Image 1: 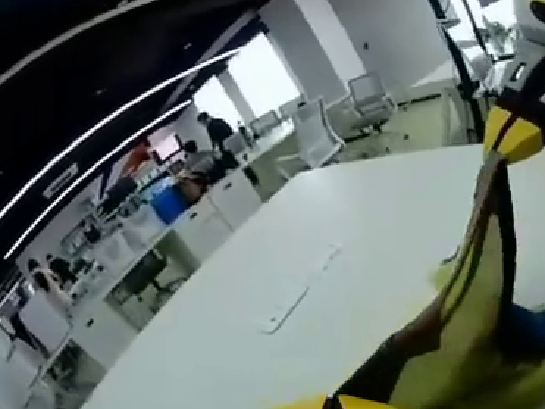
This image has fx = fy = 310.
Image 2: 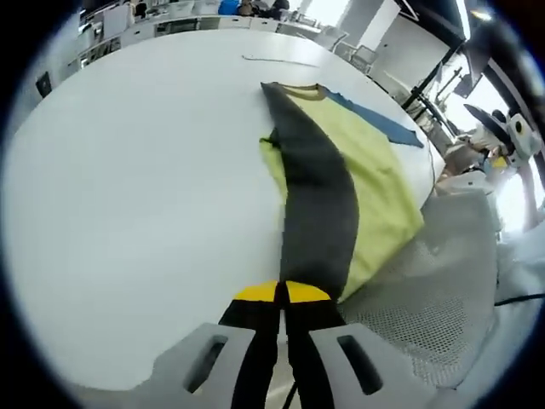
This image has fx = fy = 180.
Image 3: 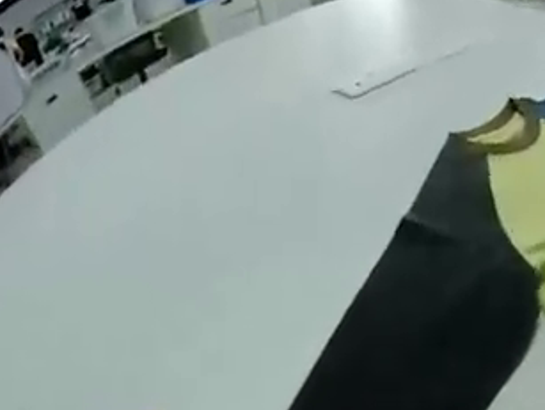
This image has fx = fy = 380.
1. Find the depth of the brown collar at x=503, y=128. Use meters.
0.38 m.
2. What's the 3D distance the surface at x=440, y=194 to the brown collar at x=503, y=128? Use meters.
0.15 m.
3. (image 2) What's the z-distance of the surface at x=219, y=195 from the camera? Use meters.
0.19 m.
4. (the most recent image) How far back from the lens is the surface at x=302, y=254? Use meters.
0.33 m.
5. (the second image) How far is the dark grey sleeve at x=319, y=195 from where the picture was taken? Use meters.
0.20 m.
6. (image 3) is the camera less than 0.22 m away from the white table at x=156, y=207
No.
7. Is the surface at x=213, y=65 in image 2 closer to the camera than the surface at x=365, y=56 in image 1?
Yes.
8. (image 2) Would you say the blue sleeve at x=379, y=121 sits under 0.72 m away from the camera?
Yes.
